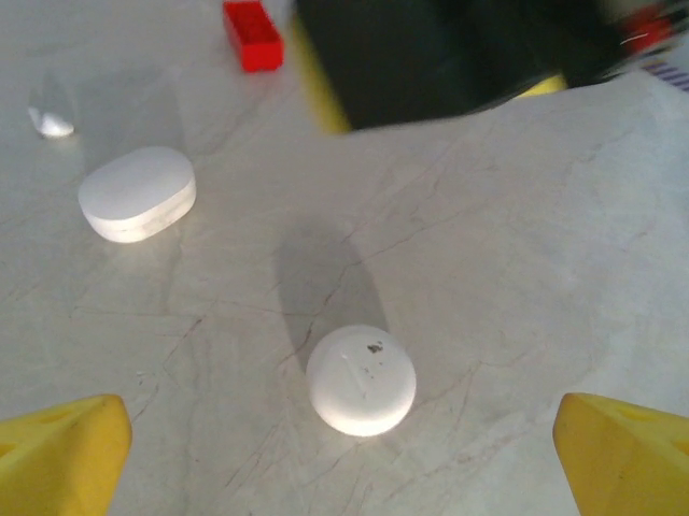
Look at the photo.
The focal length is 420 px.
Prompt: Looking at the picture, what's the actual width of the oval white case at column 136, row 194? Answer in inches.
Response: 2.3

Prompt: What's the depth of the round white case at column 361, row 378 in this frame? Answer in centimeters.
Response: 18.2

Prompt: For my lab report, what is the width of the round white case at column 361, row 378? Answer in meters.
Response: 0.048

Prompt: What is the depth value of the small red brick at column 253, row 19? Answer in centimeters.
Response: 32.1

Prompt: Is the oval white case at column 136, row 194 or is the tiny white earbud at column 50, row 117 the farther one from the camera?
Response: tiny white earbud

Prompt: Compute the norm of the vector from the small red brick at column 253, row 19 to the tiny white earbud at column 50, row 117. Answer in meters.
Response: 0.162

